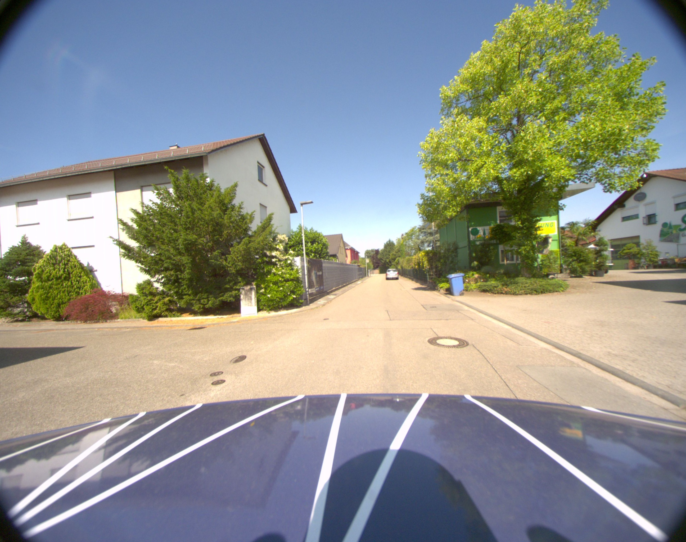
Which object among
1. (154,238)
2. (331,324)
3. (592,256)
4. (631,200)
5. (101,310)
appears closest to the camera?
(331,324)

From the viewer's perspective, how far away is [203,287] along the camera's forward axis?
9433 millimetres

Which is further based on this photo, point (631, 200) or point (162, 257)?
point (631, 200)

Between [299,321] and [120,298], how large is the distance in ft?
31.2

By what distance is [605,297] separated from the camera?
8535 mm

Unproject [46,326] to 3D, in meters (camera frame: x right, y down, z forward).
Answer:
(-13.36, 2.37, 10.78)

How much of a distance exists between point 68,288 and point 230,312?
25.9 feet

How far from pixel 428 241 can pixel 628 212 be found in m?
38.8

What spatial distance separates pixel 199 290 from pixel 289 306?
3622mm

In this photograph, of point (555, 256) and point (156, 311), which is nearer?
point (156, 311)

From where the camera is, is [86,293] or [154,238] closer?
[154,238]

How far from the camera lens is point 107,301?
10.7 meters

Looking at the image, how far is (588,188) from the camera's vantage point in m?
15.8

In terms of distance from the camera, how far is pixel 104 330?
908 centimetres

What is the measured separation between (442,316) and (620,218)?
37.4 m

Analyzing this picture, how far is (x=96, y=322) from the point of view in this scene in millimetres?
10431

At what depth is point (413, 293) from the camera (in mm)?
13509

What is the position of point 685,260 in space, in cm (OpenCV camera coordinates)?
(2856, -114, 2017)

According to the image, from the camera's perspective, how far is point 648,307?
6.82 m

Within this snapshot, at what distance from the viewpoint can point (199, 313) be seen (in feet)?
30.8

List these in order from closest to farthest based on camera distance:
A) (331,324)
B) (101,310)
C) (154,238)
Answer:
(331,324)
(154,238)
(101,310)

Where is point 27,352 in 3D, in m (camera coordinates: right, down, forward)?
(-8.67, 2.15, 6.59)

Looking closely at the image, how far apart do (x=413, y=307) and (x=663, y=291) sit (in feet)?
30.4
